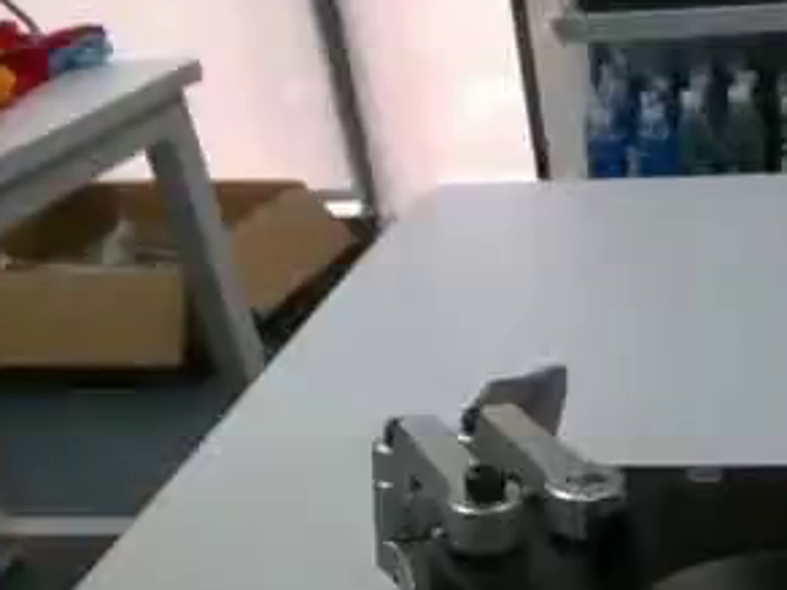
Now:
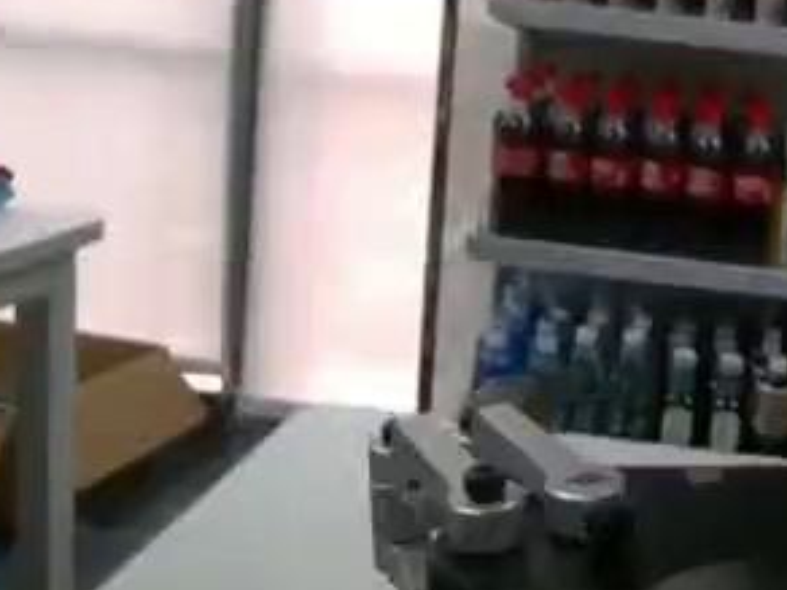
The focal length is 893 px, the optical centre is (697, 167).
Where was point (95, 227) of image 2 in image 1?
[193, 70]
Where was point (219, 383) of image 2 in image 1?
[358, 207]
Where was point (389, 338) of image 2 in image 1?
[503, 138]
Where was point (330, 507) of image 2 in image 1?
[466, 278]
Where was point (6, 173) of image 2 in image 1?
[100, 30]
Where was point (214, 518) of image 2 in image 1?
[357, 303]
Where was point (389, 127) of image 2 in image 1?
out of view
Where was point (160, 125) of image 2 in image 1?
out of view
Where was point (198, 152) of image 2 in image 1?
out of view
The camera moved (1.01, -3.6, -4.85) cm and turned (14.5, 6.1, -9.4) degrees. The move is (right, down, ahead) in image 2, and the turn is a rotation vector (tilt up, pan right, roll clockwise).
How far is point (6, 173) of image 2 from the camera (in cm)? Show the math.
Match in image 1: (100, 30)
Lens distortion: too large to triangulate
Depth by eye: about 102.8 cm
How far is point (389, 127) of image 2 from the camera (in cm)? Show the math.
Match in image 1: out of view, so can't triangulate
Depth by eye: about 196.5 cm
